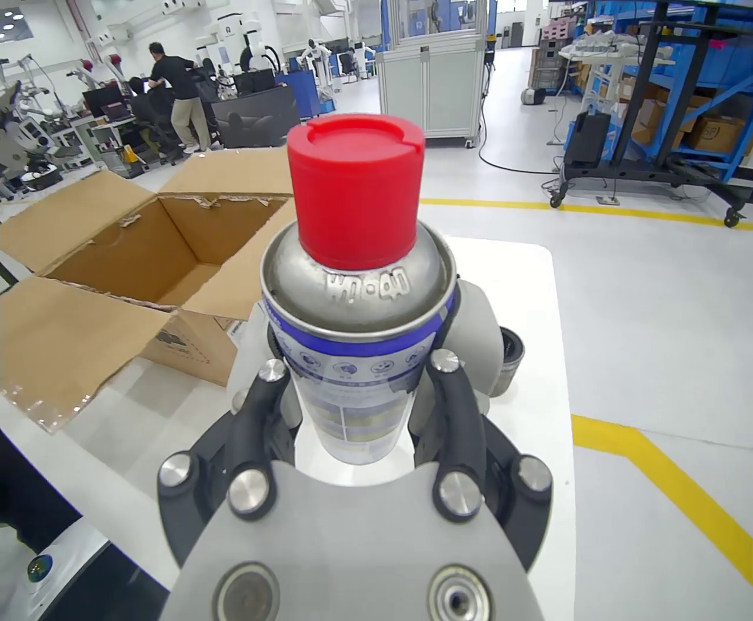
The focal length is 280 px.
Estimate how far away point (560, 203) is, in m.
1.639
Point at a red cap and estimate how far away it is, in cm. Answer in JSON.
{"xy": [354, 167], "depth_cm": 5.6}
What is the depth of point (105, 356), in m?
0.218
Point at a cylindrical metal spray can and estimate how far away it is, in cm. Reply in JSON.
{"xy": [359, 283], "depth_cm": 7.2}
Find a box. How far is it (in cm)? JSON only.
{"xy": [134, 270], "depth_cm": 47.6}
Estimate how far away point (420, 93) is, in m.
2.445
